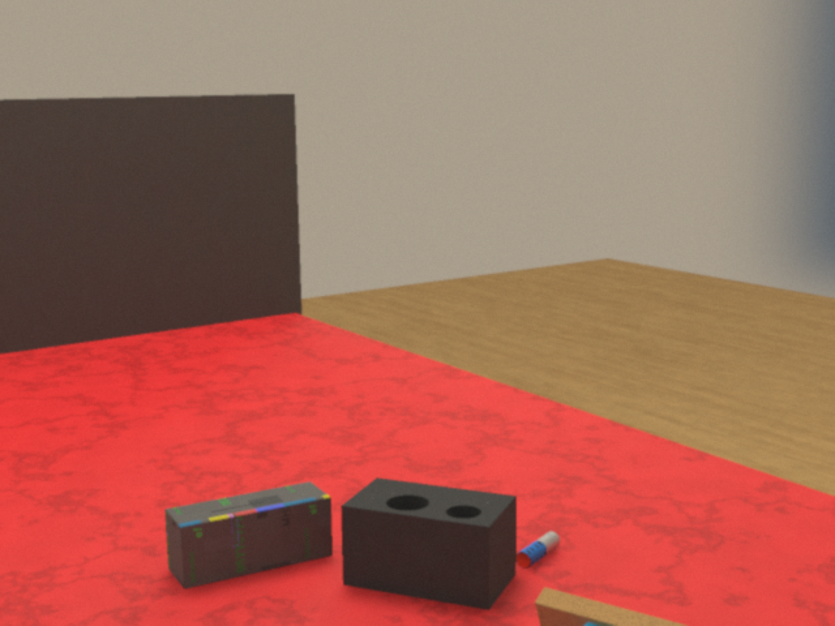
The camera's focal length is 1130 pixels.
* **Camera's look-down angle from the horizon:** 12°
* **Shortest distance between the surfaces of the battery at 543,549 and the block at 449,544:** 0.5 inches
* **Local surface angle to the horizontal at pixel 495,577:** 90°
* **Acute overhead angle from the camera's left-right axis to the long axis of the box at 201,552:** 29°
